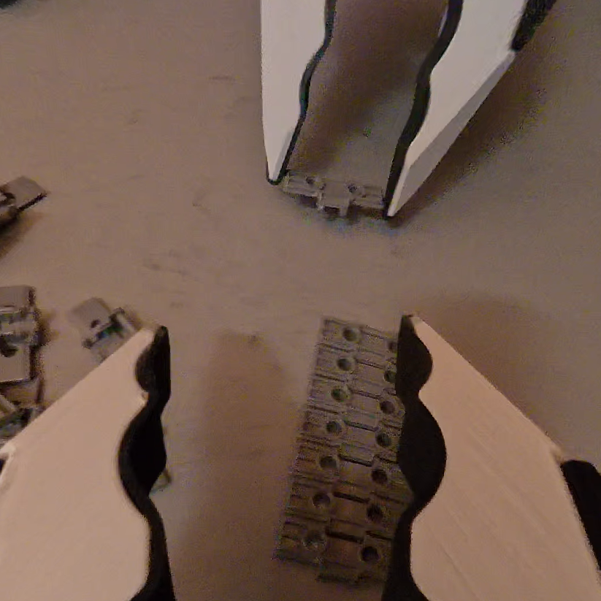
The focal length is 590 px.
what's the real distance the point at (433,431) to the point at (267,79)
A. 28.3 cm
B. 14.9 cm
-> B
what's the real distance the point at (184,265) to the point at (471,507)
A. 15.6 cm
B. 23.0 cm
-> A
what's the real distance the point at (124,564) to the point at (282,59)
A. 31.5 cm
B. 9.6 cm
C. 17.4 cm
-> C
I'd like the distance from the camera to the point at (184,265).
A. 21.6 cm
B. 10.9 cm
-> A
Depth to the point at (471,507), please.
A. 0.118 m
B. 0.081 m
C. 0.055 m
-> B
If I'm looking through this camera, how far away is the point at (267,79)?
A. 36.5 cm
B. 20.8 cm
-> B
